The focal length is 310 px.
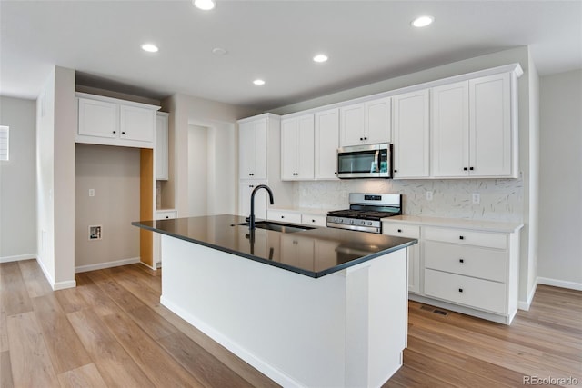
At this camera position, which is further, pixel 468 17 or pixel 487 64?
pixel 487 64

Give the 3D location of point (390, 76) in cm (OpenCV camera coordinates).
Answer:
(127, -150, 401)

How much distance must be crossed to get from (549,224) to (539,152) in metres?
0.90

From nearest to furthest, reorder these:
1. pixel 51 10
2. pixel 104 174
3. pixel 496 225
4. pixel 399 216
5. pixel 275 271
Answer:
pixel 275 271, pixel 51 10, pixel 496 225, pixel 399 216, pixel 104 174

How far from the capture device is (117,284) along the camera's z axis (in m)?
3.90

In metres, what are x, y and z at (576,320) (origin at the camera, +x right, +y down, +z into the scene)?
(2.61, 1.16, 2.88)

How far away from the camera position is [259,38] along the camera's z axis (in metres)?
2.97

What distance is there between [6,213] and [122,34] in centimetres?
404

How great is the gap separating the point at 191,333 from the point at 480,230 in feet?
8.86

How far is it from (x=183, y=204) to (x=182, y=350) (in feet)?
9.25

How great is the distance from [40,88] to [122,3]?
312cm

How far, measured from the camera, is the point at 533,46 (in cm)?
308

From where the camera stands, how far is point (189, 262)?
282 centimetres

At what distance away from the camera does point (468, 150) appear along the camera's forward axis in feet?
10.4

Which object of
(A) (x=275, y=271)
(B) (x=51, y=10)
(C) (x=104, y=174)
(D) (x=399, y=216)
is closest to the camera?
(A) (x=275, y=271)

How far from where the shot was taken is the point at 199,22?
266 centimetres

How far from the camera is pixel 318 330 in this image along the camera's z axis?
68.7 inches

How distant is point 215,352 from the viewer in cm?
233

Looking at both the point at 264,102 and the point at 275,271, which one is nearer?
the point at 275,271

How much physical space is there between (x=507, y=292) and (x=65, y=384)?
11.2 feet

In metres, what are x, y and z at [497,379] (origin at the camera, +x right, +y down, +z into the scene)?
(1.32, 1.19, 2.01)

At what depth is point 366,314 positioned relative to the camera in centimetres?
173

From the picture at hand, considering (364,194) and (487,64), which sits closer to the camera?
(487,64)
